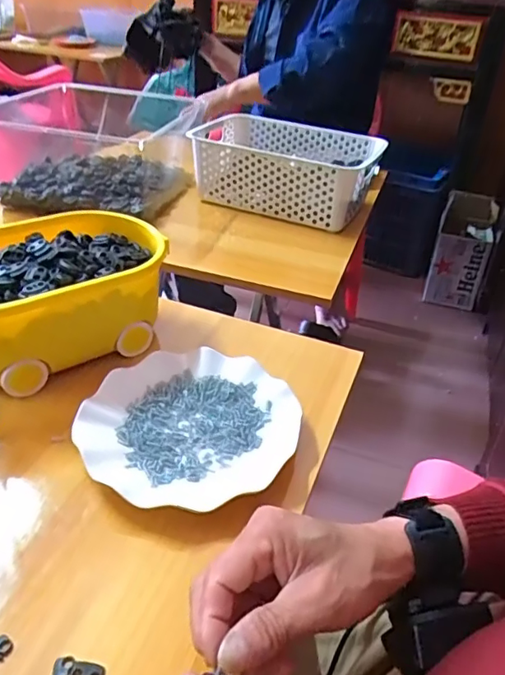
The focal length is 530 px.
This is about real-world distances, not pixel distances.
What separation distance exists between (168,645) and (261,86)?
107.9cm

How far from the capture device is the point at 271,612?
11.38 inches

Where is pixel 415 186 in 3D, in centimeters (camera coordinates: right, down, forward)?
(53.7, -49.6, 171.3)

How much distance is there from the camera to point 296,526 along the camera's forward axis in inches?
12.12

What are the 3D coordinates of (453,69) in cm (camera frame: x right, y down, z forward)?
(61.8, -82.3, 158.8)

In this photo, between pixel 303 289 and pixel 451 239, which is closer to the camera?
pixel 303 289

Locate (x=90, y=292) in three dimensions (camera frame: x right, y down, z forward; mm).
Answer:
(-147, -41, 482)

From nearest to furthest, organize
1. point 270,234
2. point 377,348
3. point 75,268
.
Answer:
point 75,268
point 270,234
point 377,348

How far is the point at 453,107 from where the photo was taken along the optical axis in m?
1.682

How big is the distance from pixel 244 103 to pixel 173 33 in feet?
1.441

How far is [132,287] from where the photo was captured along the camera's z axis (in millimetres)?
510

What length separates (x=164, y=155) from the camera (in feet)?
3.587

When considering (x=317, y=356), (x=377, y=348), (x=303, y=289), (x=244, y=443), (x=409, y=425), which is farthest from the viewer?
(x=377, y=348)

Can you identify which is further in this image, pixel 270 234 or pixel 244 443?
pixel 270 234

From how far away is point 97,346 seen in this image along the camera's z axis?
0.541m

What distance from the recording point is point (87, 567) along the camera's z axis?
0.374 m

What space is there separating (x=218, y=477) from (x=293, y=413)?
0.088 m

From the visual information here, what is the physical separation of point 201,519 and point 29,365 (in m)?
0.224

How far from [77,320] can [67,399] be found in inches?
3.16

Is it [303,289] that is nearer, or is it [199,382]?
[199,382]

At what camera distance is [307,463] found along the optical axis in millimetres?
461

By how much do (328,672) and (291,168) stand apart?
672 mm

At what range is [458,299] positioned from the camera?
164.3 cm
